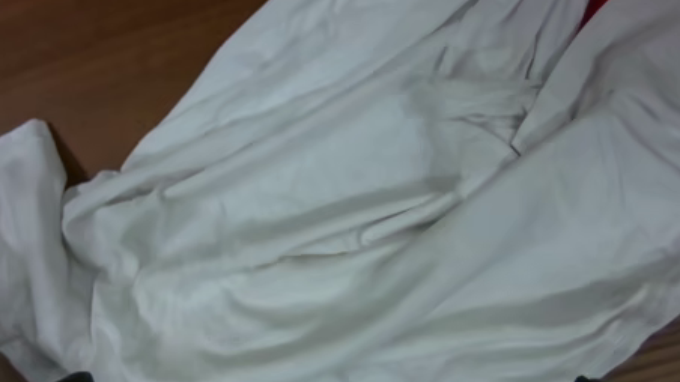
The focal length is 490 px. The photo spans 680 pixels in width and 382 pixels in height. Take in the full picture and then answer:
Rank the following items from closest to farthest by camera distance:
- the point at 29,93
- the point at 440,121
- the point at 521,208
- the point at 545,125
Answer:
the point at 521,208
the point at 545,125
the point at 440,121
the point at 29,93

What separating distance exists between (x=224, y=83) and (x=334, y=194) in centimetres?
11.5

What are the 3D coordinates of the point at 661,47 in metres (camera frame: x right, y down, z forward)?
(0.193, -0.086, 0.295)

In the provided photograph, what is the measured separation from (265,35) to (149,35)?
100mm

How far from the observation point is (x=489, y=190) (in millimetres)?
289

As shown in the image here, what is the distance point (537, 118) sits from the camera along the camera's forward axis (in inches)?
12.14

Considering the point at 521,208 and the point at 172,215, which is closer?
the point at 521,208

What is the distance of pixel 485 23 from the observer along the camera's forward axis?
1.117ft

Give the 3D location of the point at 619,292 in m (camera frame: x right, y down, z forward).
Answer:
(0.170, 0.062, 0.291)

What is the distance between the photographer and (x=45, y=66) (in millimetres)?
389

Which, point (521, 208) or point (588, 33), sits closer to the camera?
point (521, 208)

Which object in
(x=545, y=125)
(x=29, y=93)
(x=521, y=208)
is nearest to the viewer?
(x=521, y=208)

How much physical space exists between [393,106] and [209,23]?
15.6 cm

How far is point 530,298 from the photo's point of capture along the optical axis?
293 millimetres

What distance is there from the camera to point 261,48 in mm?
351

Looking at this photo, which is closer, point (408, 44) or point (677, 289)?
point (677, 289)

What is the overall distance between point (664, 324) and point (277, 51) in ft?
1.001

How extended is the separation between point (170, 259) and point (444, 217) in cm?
18.7

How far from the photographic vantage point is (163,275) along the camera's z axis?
1.094ft

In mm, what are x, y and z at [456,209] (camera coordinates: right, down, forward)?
(72, 12, 299)

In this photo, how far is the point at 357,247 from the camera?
0.320 meters

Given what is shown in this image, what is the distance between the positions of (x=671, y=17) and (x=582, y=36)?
0.166 ft

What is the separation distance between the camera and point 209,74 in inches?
13.96
